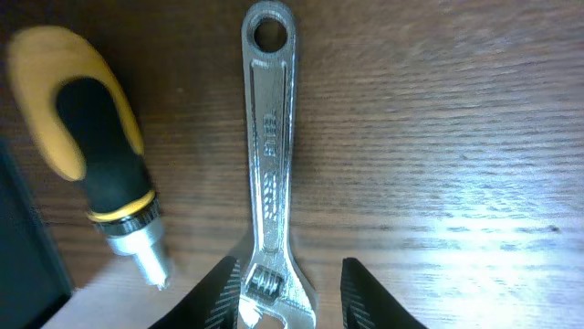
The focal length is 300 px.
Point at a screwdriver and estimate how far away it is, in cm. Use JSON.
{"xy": [71, 101], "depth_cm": 9.3}
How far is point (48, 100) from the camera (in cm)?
9.0
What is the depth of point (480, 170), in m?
0.105
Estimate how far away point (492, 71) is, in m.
0.092
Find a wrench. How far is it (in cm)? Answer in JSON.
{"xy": [278, 295], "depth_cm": 13.8}
